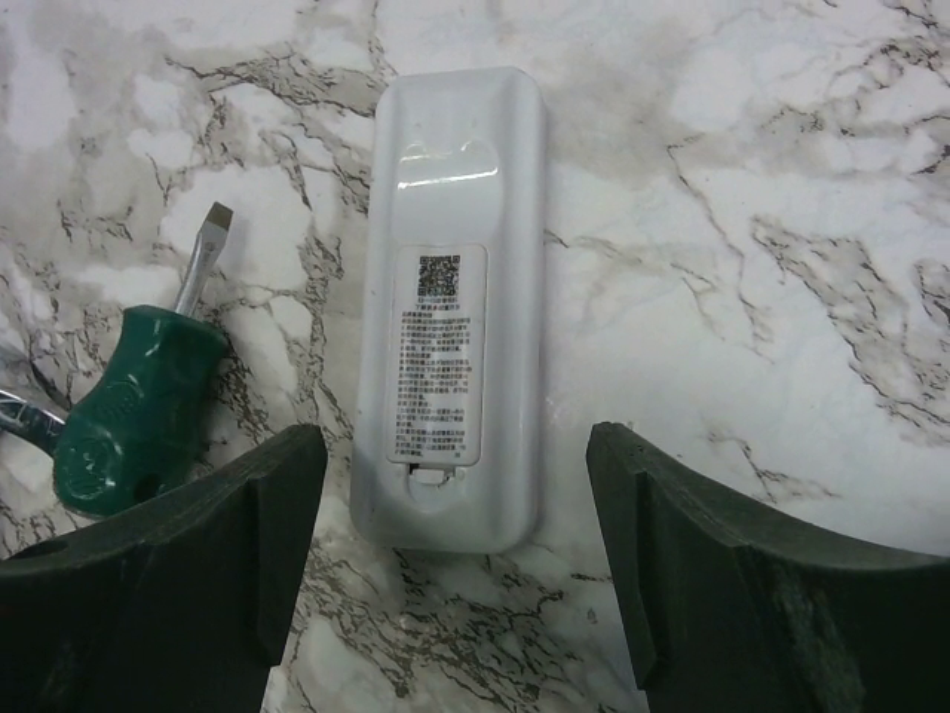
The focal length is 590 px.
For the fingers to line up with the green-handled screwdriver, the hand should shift 8.7 cm left.
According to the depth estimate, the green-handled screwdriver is 15.4 cm from the camera.
